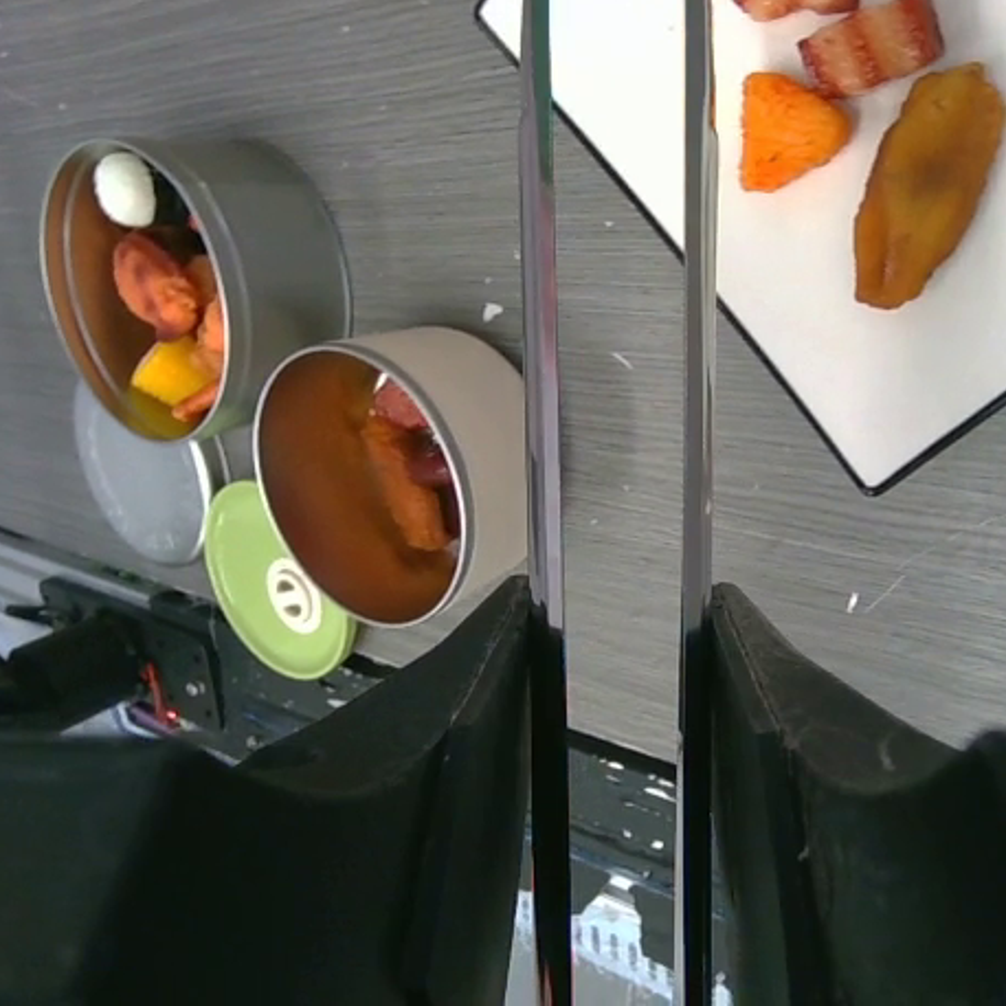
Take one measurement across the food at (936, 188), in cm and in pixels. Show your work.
True size ≈ 3.0 cm
Opposite edges: (872, 166), (976, 202)
Size in the image = sqrt((976 - 872)^2 + (202 - 166)^2) = 110 px
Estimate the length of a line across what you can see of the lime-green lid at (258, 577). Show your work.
True size ≈ 11.3 cm
Opposite edges: (209, 509), (327, 674)
Size in the image = sqrt((327 - 209)^2 + (674 - 509)^2) = 203 px
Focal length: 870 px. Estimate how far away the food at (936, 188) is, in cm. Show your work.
Distance = focal length * true size / size in the image = 870 * 3.0 / 110 = 23.7 cm
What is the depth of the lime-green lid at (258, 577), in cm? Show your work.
Distance = focal length * true size / size in the image = 870 * 11.3 / 203 = 48.4 cm
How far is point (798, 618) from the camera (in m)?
0.325
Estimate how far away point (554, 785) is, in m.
0.120
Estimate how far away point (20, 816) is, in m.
0.033
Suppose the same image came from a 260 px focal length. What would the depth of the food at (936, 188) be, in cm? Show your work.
Distance = focal length * true size / size in the image = 260 * 3.0 / 110 = 7.1 cm
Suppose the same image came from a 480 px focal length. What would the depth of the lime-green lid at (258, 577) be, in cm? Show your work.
Distance = focal length * true size / size in the image = 480 * 11.3 / 203 = 26.7 cm
